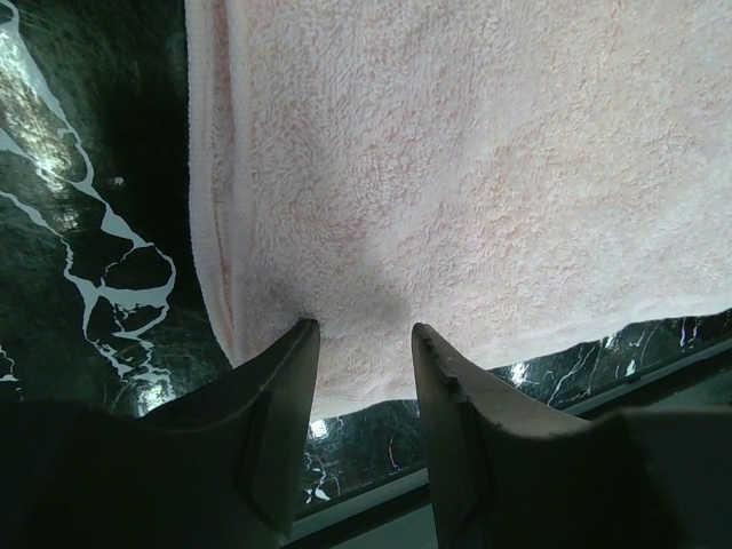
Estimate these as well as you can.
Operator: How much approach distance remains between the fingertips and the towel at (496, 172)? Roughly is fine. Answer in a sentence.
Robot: Depth-wise, along the approach, the towel at (496, 172) lies in front of the fingers by 0.04 meters.
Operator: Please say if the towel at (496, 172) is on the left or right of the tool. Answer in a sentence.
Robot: The side of the gripper that the towel at (496, 172) is on is the right.
